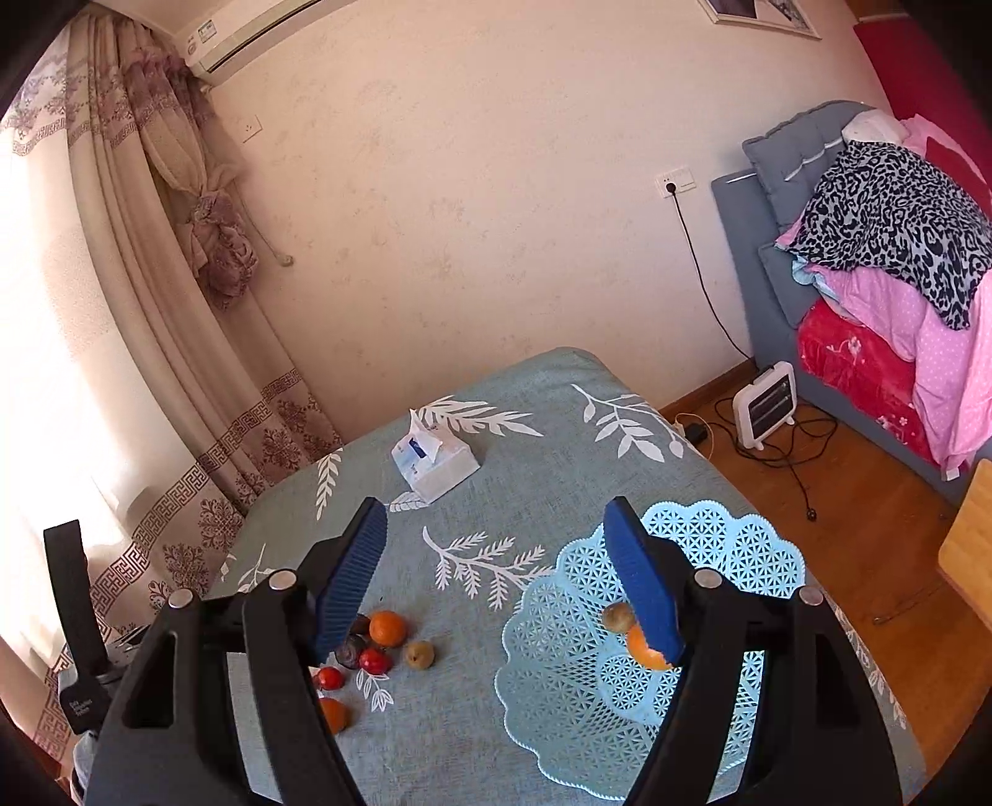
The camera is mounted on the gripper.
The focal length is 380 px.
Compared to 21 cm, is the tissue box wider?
no

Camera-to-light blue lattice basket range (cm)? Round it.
21 cm

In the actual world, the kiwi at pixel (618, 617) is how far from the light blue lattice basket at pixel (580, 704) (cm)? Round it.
7 cm

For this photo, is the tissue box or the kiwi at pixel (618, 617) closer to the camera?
the kiwi

